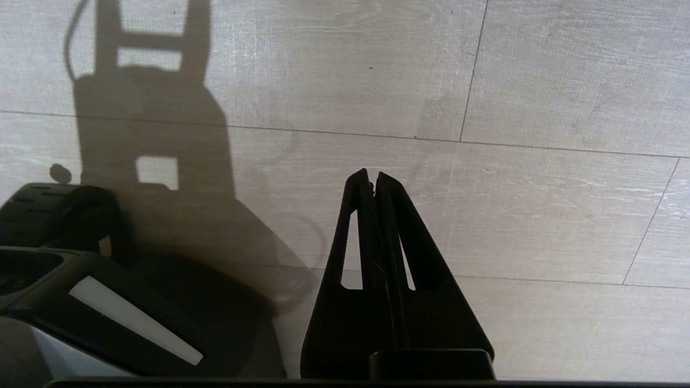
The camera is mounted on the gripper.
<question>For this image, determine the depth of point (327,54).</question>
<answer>391mm</answer>
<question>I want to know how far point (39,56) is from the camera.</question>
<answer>389mm</answer>
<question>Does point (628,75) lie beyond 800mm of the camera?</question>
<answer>No</answer>
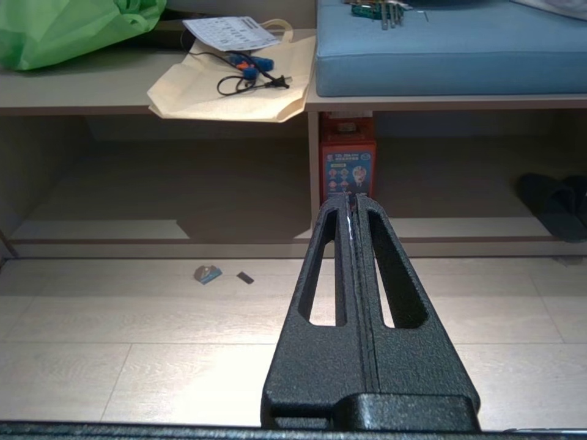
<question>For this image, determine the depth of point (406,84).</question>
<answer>757mm</answer>
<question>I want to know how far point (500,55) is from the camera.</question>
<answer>717mm</answer>
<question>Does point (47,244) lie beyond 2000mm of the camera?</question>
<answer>No</answer>
